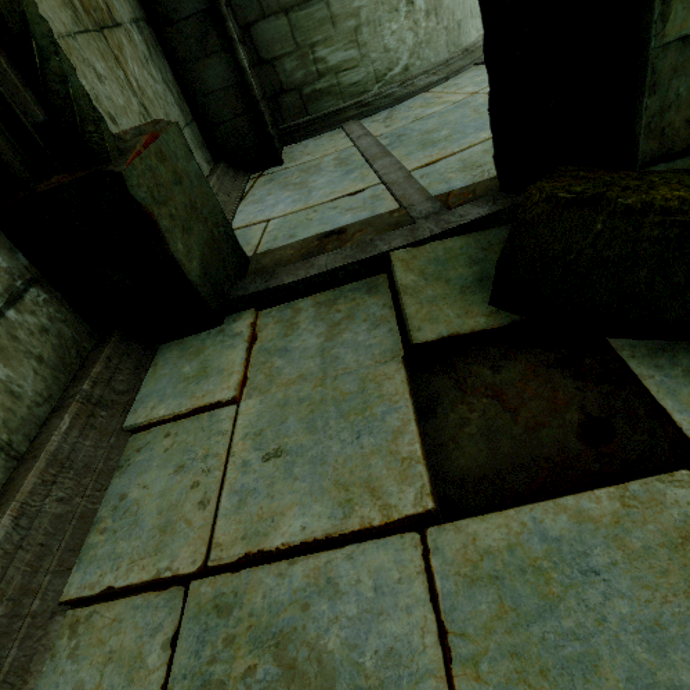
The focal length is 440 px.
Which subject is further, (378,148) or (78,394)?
(378,148)

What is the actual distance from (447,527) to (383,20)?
20.8 ft

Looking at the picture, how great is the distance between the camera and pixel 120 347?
259cm

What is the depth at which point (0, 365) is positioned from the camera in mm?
2017

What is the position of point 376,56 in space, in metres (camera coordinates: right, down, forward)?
(0.43, -3.64, 5.87)

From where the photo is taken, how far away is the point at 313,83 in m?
5.91

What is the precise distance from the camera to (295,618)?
123 cm

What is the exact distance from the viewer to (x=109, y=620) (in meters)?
1.45

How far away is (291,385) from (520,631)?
1.37 metres

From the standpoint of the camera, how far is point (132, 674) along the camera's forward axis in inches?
50.6

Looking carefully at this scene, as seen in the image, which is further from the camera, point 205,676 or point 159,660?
point 159,660

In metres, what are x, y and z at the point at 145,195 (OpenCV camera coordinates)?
(-0.96, -0.71, 2.26)

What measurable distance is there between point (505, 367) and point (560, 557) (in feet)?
2.69

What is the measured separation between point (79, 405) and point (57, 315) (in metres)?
0.55

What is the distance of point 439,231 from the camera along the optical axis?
2507 millimetres

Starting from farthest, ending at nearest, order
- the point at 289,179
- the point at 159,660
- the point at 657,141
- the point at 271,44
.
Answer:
the point at 271,44 → the point at 289,179 → the point at 657,141 → the point at 159,660

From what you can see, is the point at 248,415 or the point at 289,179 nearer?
the point at 248,415

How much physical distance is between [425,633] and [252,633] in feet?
1.65

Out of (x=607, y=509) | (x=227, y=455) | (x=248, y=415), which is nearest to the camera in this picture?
(x=607, y=509)

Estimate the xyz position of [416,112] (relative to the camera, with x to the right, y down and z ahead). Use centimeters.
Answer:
(86, -270, 534)

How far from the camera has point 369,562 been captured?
4.20ft

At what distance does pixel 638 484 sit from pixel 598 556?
26 cm

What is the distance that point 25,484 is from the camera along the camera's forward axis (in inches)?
71.2
